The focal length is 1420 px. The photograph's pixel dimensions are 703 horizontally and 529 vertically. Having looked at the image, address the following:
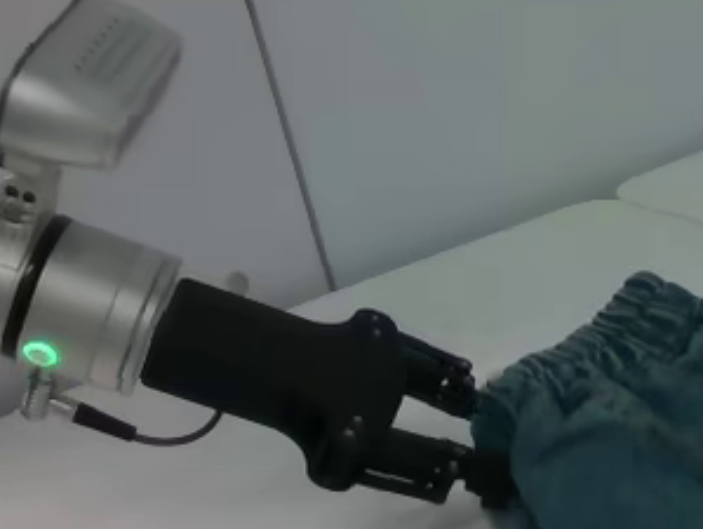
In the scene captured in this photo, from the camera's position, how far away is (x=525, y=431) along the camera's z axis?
22.16 inches

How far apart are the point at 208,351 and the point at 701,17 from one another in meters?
0.517

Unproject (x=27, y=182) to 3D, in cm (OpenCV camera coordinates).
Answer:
(-10.7, -2.8, 49.2)

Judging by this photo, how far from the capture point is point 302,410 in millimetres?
519

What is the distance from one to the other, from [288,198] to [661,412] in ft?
1.131

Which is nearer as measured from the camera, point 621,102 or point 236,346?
point 236,346

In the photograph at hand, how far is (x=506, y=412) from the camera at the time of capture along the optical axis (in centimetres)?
57.1

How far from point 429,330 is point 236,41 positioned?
0.197 meters

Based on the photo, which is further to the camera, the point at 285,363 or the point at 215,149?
the point at 215,149

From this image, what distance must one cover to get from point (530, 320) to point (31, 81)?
0.348 metres

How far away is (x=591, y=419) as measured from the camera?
0.563 m

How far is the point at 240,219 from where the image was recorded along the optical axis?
2.777 feet

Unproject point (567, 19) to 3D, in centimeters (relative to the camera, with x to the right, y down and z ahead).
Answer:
(13.4, -15.2, 87.2)

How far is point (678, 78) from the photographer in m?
0.909

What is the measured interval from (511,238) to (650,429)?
0.340 m

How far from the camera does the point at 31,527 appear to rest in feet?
2.249

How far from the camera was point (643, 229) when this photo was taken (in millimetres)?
834

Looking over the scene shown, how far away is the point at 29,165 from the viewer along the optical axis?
0.487 m

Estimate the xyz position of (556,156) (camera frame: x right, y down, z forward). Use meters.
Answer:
(0.130, -0.069, 0.897)

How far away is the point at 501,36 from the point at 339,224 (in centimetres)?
15.2

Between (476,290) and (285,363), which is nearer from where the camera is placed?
(285,363)
